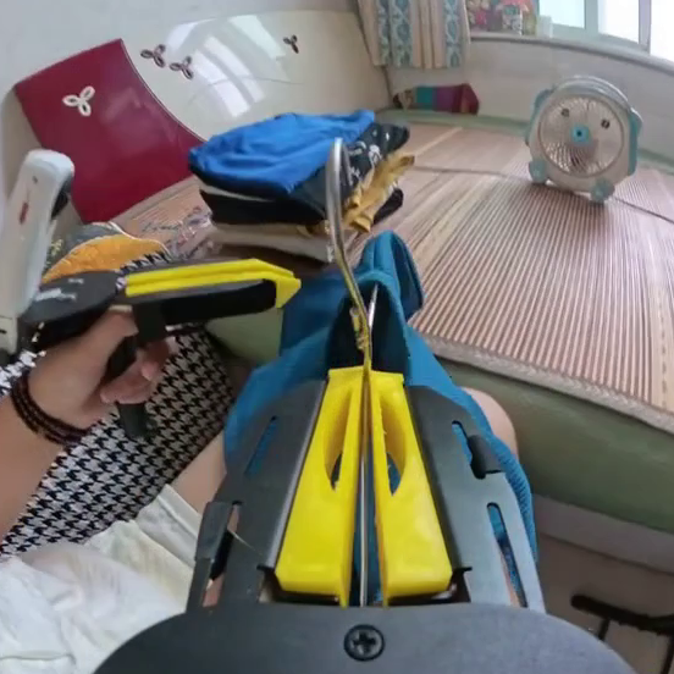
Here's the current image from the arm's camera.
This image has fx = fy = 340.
**Question:** Next: point (416, 519) or point (474, 325), which is closer to the camera? Return JSON.
**Answer:** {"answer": "point (416, 519)"}

**Question:** What is the depth value of point (307, 476), in meters? Return JSON.
**Answer:** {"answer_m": 0.08}

**Question:** What depth would a depth sensor at the camera report for point (567, 320), in meters? Return JSON.
**Answer:** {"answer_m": 0.40}

**Question:** Q: distance between point (479, 322) and point (307, 476), in meters? Return JSON.
**Answer:** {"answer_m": 0.41}

